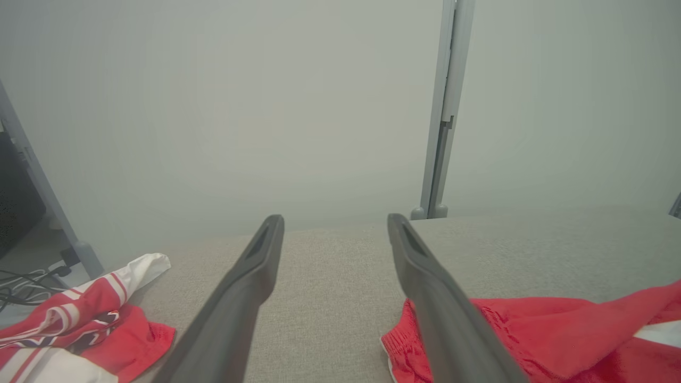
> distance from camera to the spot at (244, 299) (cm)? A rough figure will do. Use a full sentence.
Seen from the camera, the spot at (244, 299) lies at a depth of 7 centimetres.
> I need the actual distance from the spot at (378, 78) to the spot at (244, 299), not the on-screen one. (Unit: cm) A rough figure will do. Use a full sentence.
distance from the spot at (378, 78) to the spot at (244, 299) is roughly 64 centimetres
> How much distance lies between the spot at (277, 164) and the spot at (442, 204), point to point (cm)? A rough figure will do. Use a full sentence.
The spot at (277, 164) and the spot at (442, 204) sit about 50 centimetres from each other.
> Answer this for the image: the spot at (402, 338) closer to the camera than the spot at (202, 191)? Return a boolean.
True
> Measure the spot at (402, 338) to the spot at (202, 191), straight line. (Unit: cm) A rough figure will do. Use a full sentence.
distance from the spot at (402, 338) to the spot at (202, 191) is roughly 63 centimetres
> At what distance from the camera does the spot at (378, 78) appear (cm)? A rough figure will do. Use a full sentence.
The distance between the lens and the spot at (378, 78) is 62 centimetres.
